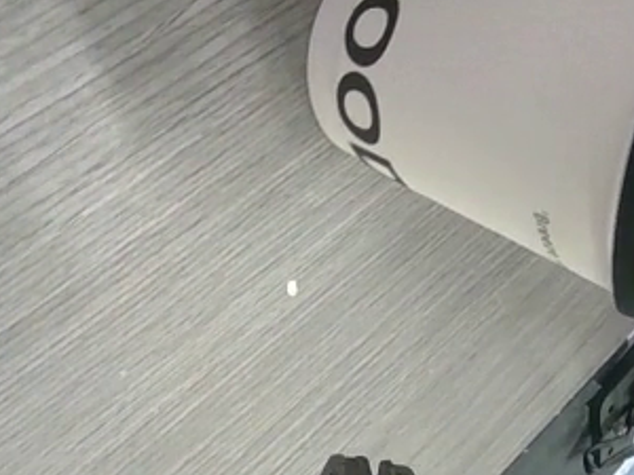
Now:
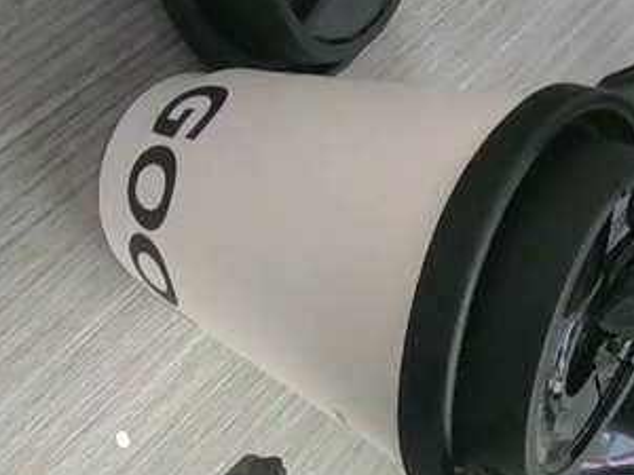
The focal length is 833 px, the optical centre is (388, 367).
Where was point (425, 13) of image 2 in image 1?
out of view
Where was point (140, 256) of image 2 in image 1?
[348, 95]
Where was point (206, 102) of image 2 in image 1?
out of view
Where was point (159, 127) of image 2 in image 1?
out of view
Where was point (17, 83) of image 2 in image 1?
out of view
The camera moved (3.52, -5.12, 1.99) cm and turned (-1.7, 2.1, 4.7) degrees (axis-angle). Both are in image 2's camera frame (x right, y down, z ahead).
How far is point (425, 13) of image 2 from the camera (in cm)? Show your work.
Same point in image 1: out of view, so can't triangulate
Depth ≈ 28.1 cm
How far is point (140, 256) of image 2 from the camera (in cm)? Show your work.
Same point in image 1: (348, 95)
Lens distortion: small
Without the rotation = (348, 95) rotated by (1.7, -2.1, -4.7) degrees = (293, 72)
Disparity in y = 72 - 256 = -184 px
Pixels from centre = 72 - 367 = -295 px
Depth = (focal length * move down - pixels from centre * move ahead) / disparity = (833 * (-5.12) - (-295) * 1.99) / (-184) = (-4264.96 - (-587.05)) / (-184) = -3677.91 / (-184) = 20.0 cm
